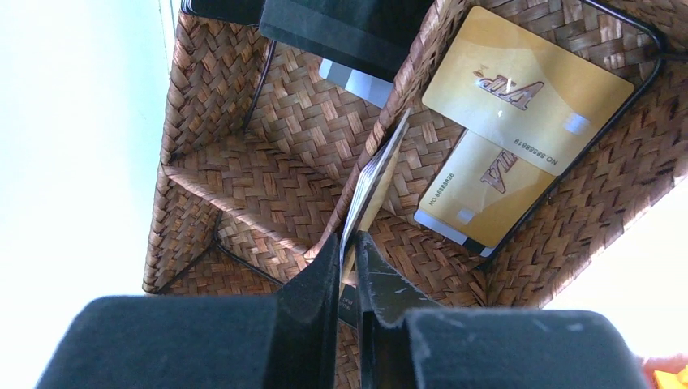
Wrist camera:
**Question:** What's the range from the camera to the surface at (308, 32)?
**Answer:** about 16.5 centimetres

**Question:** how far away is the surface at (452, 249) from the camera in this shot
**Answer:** about 22.9 centimetres

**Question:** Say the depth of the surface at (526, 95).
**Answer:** about 17.9 centimetres

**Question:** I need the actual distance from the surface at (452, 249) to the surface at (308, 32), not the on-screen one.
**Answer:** about 15.5 centimetres

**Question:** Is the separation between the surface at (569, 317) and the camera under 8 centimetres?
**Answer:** yes

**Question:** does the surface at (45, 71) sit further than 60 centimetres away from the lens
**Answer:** no

